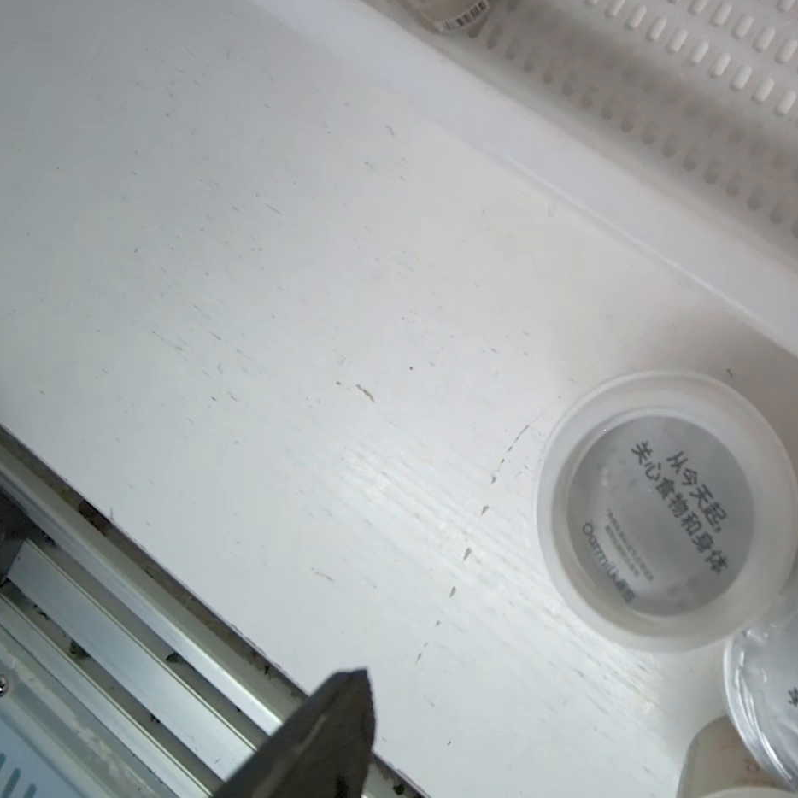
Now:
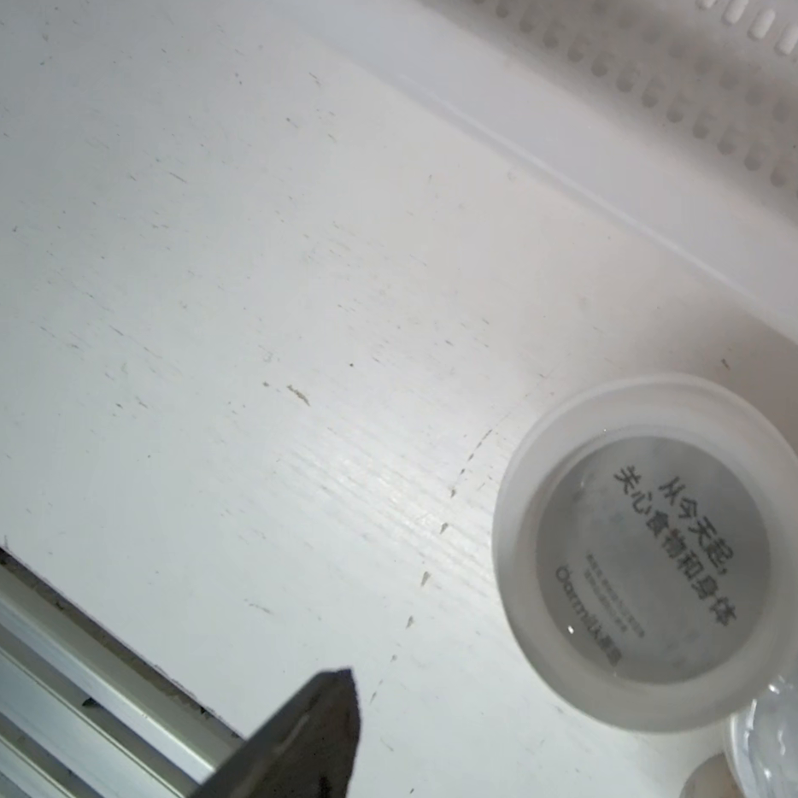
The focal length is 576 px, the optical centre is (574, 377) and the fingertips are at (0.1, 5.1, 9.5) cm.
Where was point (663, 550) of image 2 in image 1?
[669, 510]
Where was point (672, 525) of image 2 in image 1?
[677, 491]
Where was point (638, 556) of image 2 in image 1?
[649, 514]
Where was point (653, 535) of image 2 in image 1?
[661, 497]
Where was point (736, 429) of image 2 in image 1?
[730, 414]
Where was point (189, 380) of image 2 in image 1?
[273, 378]
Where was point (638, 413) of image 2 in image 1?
[651, 397]
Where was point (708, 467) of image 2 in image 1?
[707, 443]
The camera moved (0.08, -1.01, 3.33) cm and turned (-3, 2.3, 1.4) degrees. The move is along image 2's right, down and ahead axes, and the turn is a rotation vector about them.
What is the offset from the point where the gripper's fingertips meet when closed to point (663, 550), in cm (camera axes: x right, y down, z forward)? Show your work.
Match in image 1: (669, 510)
Lens distortion: small
With the camera's turn undone = (669, 510) rotated by (3, -2.3, -1.4) degrees = (647, 476)
Shift in y = 476 - 550 = -74 px
Pixels from centre = 476 - 377 = 99 px
Depth = (focal length * move down - pixels from centre * move ahead) / shift = (576 * (-1.01) - 99 * 3.33) / (-74) = (-581.76 - 329.67) / (-74) = -911.43 / (-74) = 12.3 cm
Right of the camera: about 1.9 cm
Down from the camera: about 3.4 cm
From the fingertips = (right, down, depth) - fingertips = (1.9, 3.4, 12.3) - (0.1, 5.1, 9.5) = (1.8, -1.7, 2.8) cm
Between the fingers? no
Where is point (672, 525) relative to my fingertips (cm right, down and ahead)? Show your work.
Match in image 1: (677, 491)
Lens distortion: small
With the camera's turn undone = (677, 491) rotated by (3, -2.3, -1.4) degrees = (655, 457)
Shift in y = 457 - 525 = -68 px
Pixels from centre = 457 - 377 = 80 px
Depth = (focal length * move down - pixels from centre * move ahead) / shift = (576 * (-1.01) - 80 * 3.33) / (-68) = (-581.76 - 266.4) / (-68) = -848.16 / (-68) = 12.5 cm
Right of the camera: about 2.1 cm
Down from the camera: about 3.0 cm
From the fingertips = (right, down, depth) - fingertips = (2.1, 3.0, 12.5) - (0.1, 5.1, 9.5) = (2.0, -2.1, 3.0) cm
Between the fingers? no
